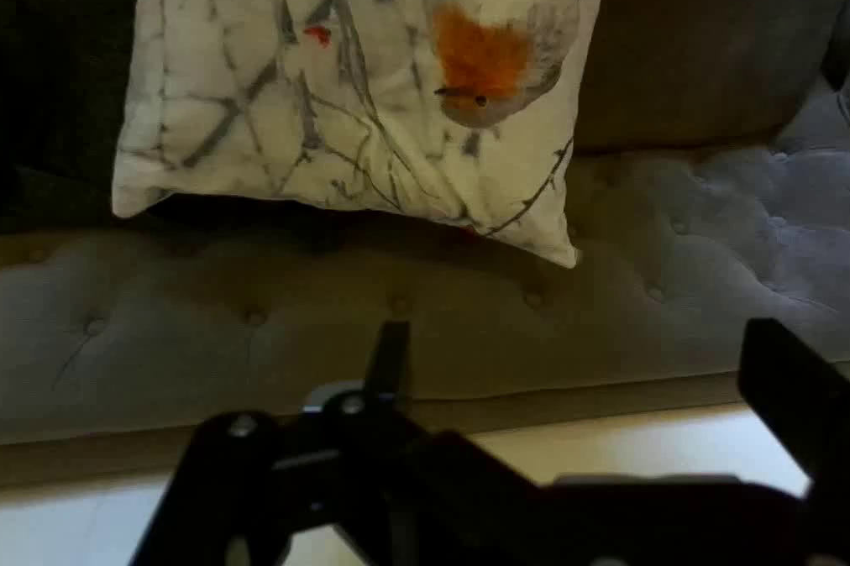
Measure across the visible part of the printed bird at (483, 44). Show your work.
Physical size ≈ 12.7 cm
Edge pixels: (432, 44), (572, 44)
Size in pixels = 572 − 432 = 140 px
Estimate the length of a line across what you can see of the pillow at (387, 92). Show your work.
Physical size ≈ 39.3 cm
Edge pixels: (132, 65), (575, 112)
Size in pixels = √((575 − 132)² + (112 − 65)²) = 445 px
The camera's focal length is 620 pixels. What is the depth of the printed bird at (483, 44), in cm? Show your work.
Distance from the camera = focal length × physical size / size in pixels = 620 × 12.7 / 140 = 56.2 cm
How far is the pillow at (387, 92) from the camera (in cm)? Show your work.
Distance from the camera = focal length × physical size / size in pixels = 620 × 39.3 / 445 = 54.8 cm
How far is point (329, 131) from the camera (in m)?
0.55
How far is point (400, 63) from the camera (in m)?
0.53
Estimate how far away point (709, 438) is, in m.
0.74
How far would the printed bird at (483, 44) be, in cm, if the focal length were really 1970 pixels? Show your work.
Distance from the camera = focal length × physical size / size in pixels = 1970 × 12.7 / 140 = 178.7 cm
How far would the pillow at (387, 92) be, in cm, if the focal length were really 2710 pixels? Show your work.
Distance from the camera = focal length × physical size / size in pixels = 2710 × 39.3 / 445 = 239.3 cm
